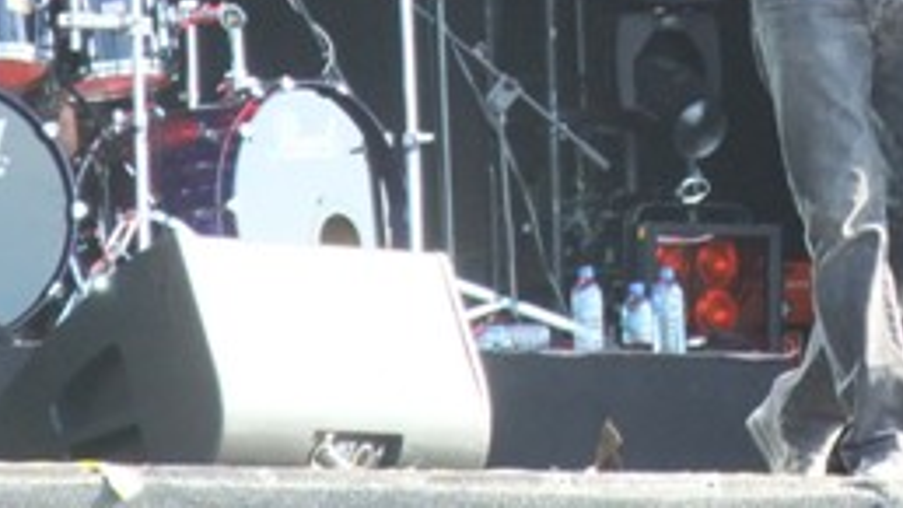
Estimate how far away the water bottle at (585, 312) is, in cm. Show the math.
Edges: (585, 264), (588, 351)
True span ≈ 22.8 cm
Span in the image = sqrt((588 - 585)^2 + (351 - 264)^2) = 87 px
Focal length ≈ 7090 px
Distance from the camera = focal length * true span / span in the image = 7090 * 22.8 / 87 = 1858.1 cm
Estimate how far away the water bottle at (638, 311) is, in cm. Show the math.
Edges: (638, 280), (638, 348)
True span ≈ 17.9 cm
Span in the image = 348 - 280 = 68 px
Distance from the camera = focal length * true span / span in the image = 7090 * 17.9 / 68 = 1866.3 cm
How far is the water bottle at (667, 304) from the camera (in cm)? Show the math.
Edges: (666, 265), (673, 353)
True span ≈ 23.6 cm
Span in the image = sqrt((673 - 666)^2 + (353 - 265)^2) = 88 px
Distance from the camera = focal length * true span / span in the image = 7090 * 23.6 / 88 = 1901.4 cm
